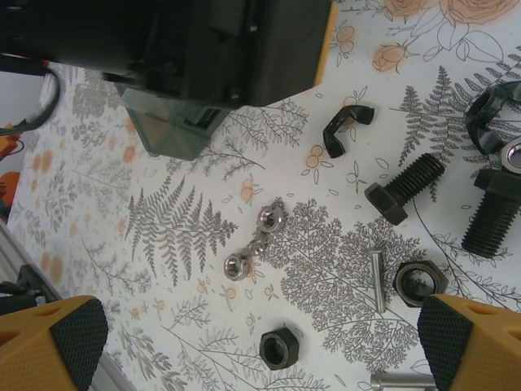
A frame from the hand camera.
the dark hex nut at (279, 344) physical width:
3 centimeters
distant one of the slim silver screw at (377, 262), the dark hex nut at (279, 344):
the dark hex nut
